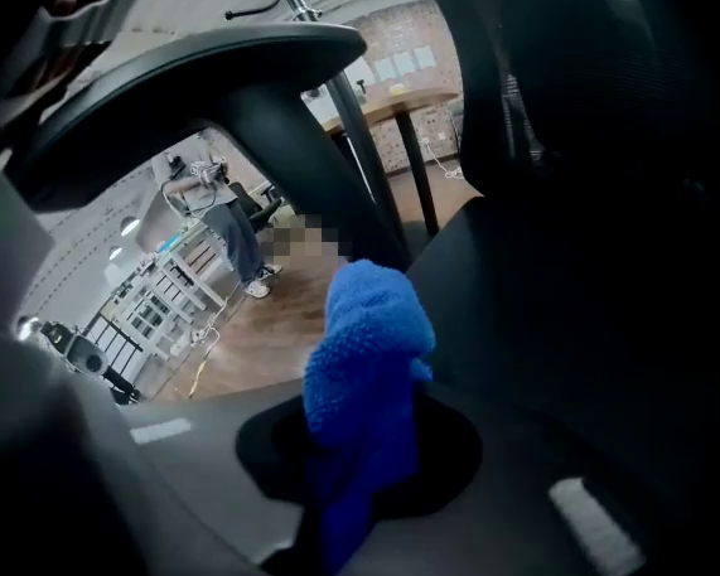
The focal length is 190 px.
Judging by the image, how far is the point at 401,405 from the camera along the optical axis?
6.7 centimetres

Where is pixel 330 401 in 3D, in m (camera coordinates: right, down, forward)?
(-0.011, 0.042, 0.065)

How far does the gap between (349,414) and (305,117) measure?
170 millimetres

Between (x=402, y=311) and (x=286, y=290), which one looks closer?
(x=402, y=311)

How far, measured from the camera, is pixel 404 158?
87.81 inches

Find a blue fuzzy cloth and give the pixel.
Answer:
(368, 373)

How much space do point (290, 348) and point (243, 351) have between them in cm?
39.0

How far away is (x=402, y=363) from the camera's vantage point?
0.069m

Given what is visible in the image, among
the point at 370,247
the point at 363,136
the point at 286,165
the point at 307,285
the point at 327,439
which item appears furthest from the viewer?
the point at 307,285

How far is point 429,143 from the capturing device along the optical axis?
2.037 metres

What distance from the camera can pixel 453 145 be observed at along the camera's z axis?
1.956 metres

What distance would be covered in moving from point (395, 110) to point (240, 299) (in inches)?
70.80

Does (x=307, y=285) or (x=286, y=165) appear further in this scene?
(x=307, y=285)

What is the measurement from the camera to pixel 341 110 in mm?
303

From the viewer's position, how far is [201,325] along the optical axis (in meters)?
1.552

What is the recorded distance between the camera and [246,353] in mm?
1049

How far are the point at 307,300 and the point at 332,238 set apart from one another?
3.596 ft

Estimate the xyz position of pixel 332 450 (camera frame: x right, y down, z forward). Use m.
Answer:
(-0.012, 0.068, 0.066)
